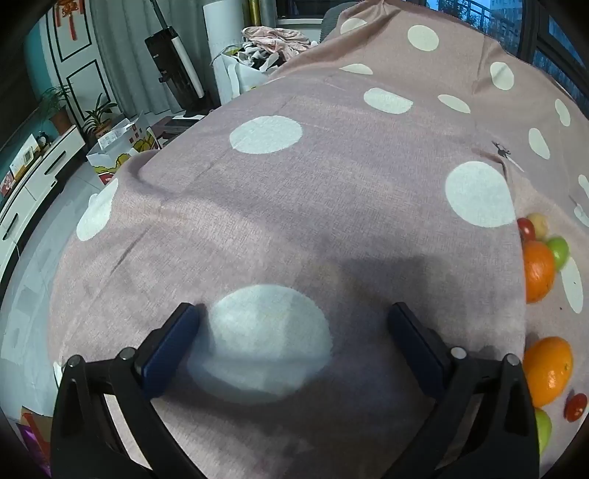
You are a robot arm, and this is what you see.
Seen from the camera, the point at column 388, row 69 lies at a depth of 0.328 m.
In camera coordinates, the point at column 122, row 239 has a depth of 0.132 m.
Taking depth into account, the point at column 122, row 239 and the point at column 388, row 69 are 0.506 m apart.
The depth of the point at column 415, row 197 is 0.141 m.
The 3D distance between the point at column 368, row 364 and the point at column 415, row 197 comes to 0.113 m.
